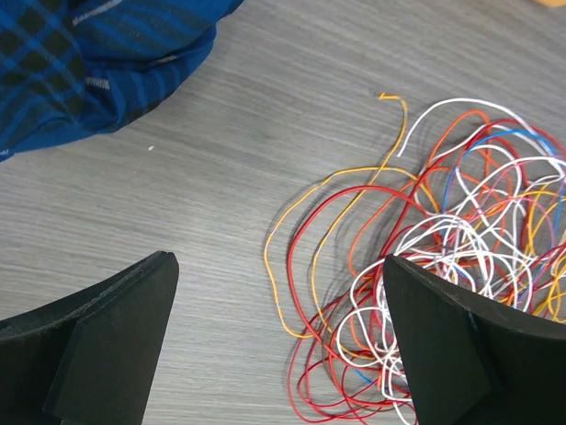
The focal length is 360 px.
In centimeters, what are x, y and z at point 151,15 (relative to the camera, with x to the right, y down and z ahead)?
(-5.3, -7.9, 14.5)

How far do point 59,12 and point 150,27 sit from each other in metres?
0.03

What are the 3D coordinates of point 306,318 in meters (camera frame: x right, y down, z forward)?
(0.019, 0.086, 0.289)

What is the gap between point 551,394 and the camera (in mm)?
57

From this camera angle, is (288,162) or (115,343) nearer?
(115,343)

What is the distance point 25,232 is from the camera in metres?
0.23

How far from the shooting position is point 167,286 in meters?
0.14

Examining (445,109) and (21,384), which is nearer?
(21,384)

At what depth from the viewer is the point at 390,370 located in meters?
0.31

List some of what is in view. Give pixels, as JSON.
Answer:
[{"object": "orange wire", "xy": [339, 219]}]

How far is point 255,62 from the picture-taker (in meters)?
0.23

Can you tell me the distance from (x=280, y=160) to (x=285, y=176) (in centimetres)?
1.2

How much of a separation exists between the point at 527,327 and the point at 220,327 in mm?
238

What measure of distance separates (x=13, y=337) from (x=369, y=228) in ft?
0.83

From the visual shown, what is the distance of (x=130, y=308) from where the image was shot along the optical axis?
0.341 ft

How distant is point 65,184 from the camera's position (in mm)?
223

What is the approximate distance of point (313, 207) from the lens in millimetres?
269

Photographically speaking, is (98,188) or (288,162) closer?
(98,188)
